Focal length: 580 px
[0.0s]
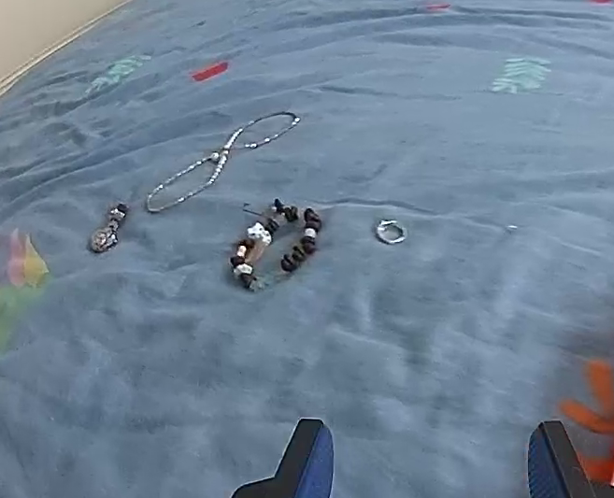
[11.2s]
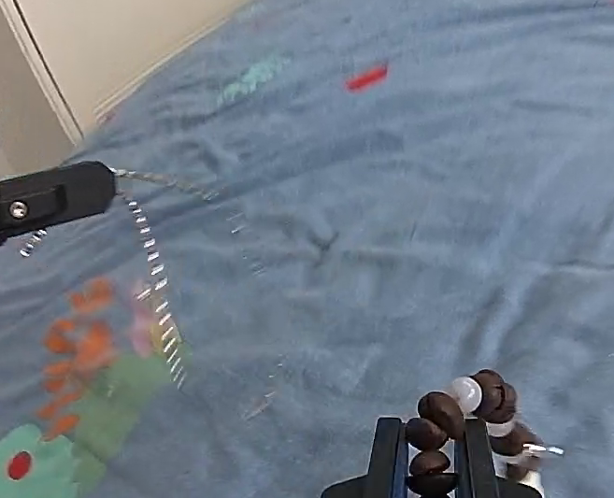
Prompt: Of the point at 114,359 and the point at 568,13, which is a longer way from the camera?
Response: The point at 568,13

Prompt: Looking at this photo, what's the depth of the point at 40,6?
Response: 1056 mm

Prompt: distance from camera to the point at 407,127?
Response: 439 mm

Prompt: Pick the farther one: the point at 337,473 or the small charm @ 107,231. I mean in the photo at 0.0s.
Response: The small charm @ 107,231

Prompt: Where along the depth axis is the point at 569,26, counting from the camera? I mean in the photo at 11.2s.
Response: 506 mm

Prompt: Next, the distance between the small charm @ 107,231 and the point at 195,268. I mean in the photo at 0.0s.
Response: 108 mm

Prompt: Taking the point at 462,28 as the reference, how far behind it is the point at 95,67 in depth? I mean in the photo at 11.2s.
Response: 627 mm

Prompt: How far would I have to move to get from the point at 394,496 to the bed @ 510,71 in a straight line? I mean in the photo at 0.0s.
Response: 449 mm

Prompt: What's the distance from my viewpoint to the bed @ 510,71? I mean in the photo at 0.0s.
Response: 542 mm

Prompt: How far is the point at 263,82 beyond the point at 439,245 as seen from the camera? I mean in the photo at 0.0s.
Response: 231 mm

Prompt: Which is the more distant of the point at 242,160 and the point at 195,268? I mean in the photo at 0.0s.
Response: The point at 242,160

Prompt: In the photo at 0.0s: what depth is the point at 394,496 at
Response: 247 mm

